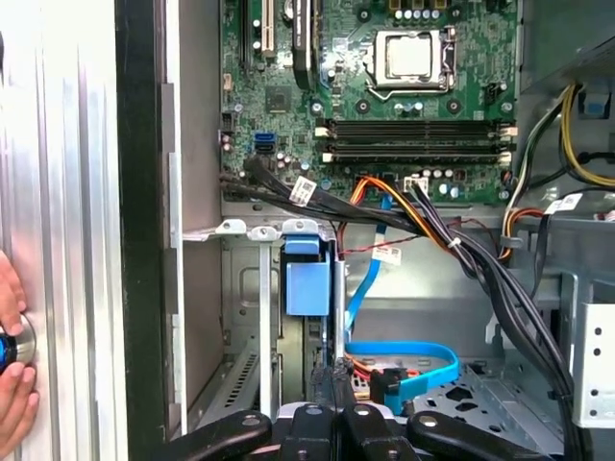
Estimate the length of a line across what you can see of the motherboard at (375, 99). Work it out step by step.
Physical span ≈ 24.2 cm
Endpoints: (222, 97), (514, 102)
Span in the image = √((514 − 222)² + (102 − 97)²) = 292 px
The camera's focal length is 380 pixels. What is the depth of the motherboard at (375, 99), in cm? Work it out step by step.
Distance = focal length × physical span ÷ span in the image = 380 × 24.2 ÷ 292 = 31.5 cm
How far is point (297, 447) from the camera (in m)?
0.092
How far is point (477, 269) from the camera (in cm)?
25.9
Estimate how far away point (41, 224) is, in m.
0.356
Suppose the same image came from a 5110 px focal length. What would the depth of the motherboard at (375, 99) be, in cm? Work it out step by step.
Distance = focal length × physical span ÷ span in the image = 5110 × 24.2 ÷ 292 = 423.5 cm
